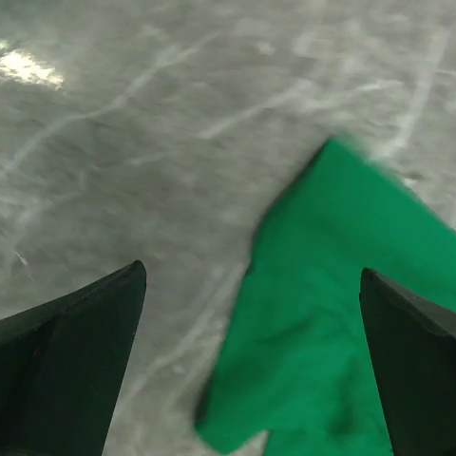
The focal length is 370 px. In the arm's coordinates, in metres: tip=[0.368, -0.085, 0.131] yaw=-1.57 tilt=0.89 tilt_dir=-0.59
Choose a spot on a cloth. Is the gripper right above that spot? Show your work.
Cloth: at (292, 375)
Where the gripper would land: (170, 235)
Offset right in the picture ≈ 0.097 m
Offset up in the picture ≈ -0.126 m
Picture right, in the arm's axes = (cos(yaw), sin(yaw)) = (cos(-1.57), sin(-1.57)) = (0.001, -1.000)
Picture up, in the arm's axes = (-sin(yaw), cos(yaw)) = (1.000, 0.001)
Move = offset right × picture right + offset up × picture up = 0.097 × (0.001, -1.000) + (-0.126) × (1.000, 0.001) = (-0.126, -0.097) m
Target = tip + move = (0.368, -0.085) + (-0.126, -0.097) = (0.242, -0.182) m
Length of the move = √((-0.126)² + (-0.097)²) = 0.159 m
Lined up (within 0.02 m)? 0.159 ≥ 0.02, so no
